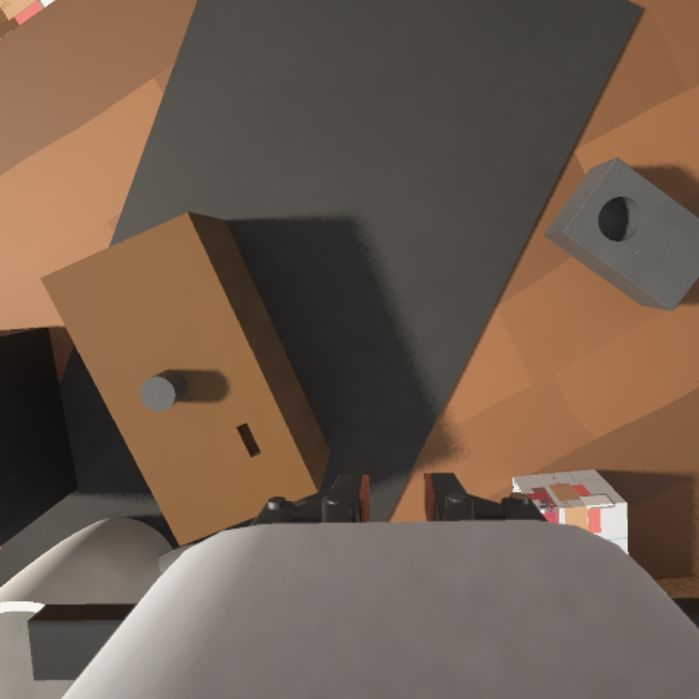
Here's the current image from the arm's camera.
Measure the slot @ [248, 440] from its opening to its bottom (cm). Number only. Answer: 0.7
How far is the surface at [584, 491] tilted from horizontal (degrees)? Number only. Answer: 90
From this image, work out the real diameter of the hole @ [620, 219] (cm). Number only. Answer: 2.1
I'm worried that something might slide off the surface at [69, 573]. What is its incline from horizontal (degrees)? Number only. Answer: 89
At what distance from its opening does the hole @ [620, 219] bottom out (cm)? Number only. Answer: 1.6
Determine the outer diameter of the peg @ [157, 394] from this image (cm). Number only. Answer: 1.6
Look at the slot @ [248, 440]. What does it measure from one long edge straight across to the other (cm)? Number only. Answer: 0.6
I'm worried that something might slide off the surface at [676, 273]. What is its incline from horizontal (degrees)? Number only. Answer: 0
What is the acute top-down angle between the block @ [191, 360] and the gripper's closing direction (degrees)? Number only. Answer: 69
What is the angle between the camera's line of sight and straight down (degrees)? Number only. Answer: 11
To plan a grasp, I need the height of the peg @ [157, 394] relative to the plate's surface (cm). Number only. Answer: 1.5
